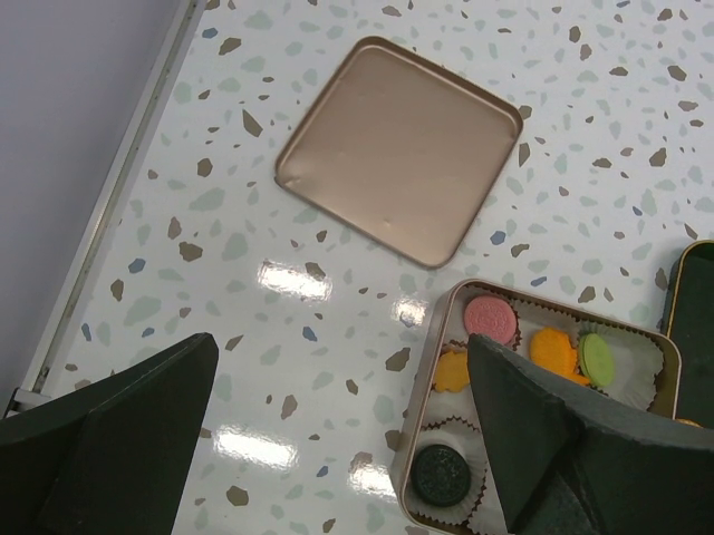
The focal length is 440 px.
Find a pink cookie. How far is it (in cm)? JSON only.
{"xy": [489, 317], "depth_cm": 35.9}
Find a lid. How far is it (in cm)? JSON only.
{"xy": [399, 149], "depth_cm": 41.5}
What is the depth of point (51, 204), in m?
0.379
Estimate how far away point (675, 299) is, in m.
0.374
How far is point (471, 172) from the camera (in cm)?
41.4
